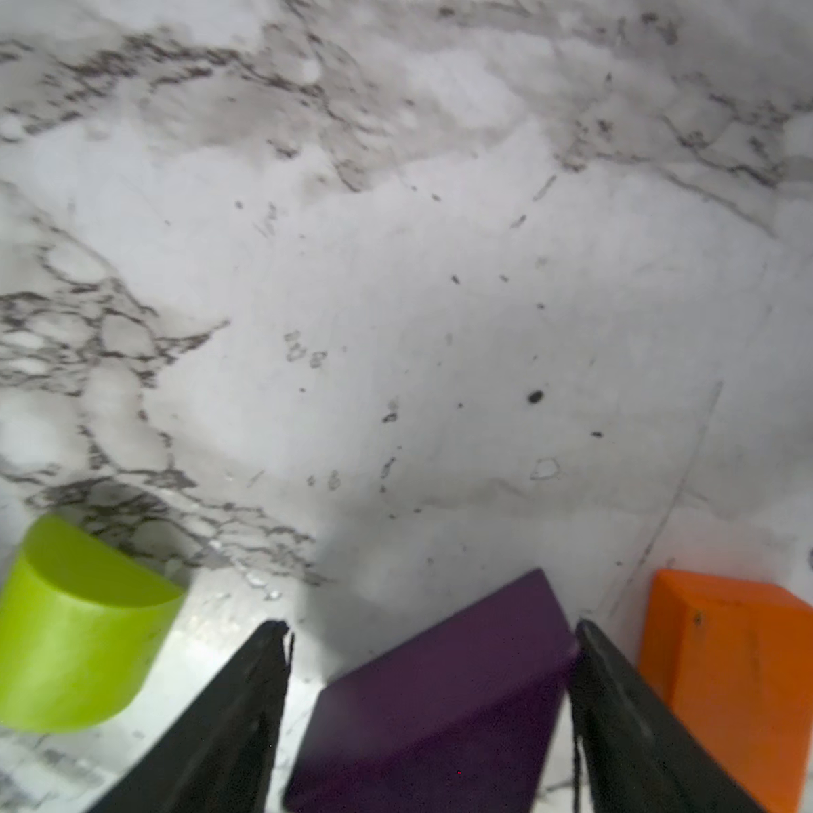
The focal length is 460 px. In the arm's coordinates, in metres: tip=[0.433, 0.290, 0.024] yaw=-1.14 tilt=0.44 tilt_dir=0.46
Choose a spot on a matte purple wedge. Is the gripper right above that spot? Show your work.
Matte purple wedge: at (444, 703)
Going straight down, the gripper lands at: (433, 656)
Gap right in the image: about 0.003 m
Gap up in the image: about -0.001 m
Image right, in the arm's axes = (cos(yaw), sin(yaw)) = (cos(-1.14), sin(-1.14)) = (0.418, -0.909)
Image up, in the arm's axes = (-sin(yaw), cos(yaw)) = (0.909, 0.418)
Move = gap right * image right + gap up * image up = 0.003 * (0.418, -0.909) + (-0.001) * (0.909, 0.418) = (0.000, -0.003) m
Goal = tip + move = (0.433, 0.290) + (0.000, -0.003) = (0.433, 0.287) m
Length of the move = sqrt(0.000^2 + (-0.003)^2) = 0.003 m
Lined up (within 0.02 m)? 0.003 < 0.02, so yes
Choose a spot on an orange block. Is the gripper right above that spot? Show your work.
Orange block: at (738, 669)
Going straight down, the gripper lands at: (433, 656)
Gap right in the image: about 0.059 m
Gap up in the image: about 0.001 m
Image right, in the arm's axes = (cos(yaw), sin(yaw)) = (cos(-1.14), sin(-1.14)) = (0.418, -0.909)
Image up, in the arm's axes = (-sin(yaw), cos(yaw)) = (0.909, 0.418)
Move = gap right * image right + gap up * image up = 0.059 * (0.418, -0.909) + 0.001 * (0.909, 0.418) = (0.026, -0.053) m
Goal = tip + move = (0.433, 0.290) + (0.026, -0.053) = (0.459, 0.237) m
Length of the move = sqrt(0.026^2 + (-0.053)^2) = 0.059 m
Lined up (within 0.02 m)? 0.059 >= 0.02, so no
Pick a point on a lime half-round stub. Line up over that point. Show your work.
Lime half-round stub: at (70, 625)
Going straight down, the gripper lands at: (433, 656)
Gap right in the image: about -0.071 m
Gap up in the image: about 0.008 m
Image right, in the arm's axes = (cos(yaw), sin(yaw)) = (cos(-1.14), sin(-1.14)) = (0.418, -0.909)
Image up, in the arm's axes = (-sin(yaw), cos(yaw)) = (0.909, 0.418)
Move = gap right * image right + gap up * image up = -0.071 * (0.418, -0.909) + 0.008 * (0.909, 0.418) = (-0.022, 0.068) m
Goal = tip + move = (0.433, 0.290) + (-0.022, 0.068) = (0.411, 0.358) m
Length of the move = sqrt((-0.022)^2 + 0.068^2) = 0.071 m
Lined up before the move (within 0.02 m)? 0.071 >= 0.02, so no
